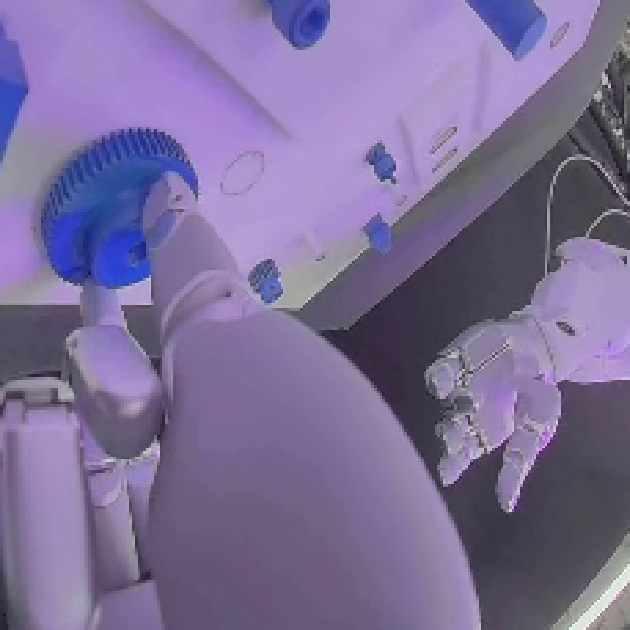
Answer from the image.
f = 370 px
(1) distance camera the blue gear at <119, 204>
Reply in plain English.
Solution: Roughly 10.3 centimetres from the viewpoint.
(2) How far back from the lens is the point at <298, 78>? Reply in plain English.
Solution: About 11.9 centimetres from the camera.
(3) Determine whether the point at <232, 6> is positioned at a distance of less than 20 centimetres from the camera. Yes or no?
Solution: yes
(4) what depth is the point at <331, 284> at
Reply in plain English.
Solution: Around 42.4 centimetres.
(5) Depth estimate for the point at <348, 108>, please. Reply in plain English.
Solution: Its depth is about 15.9 centimetres.
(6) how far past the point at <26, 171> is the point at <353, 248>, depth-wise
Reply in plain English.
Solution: The point at <353, 248> is 28.2 centimetres farther back.
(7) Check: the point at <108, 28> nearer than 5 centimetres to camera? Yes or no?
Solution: no
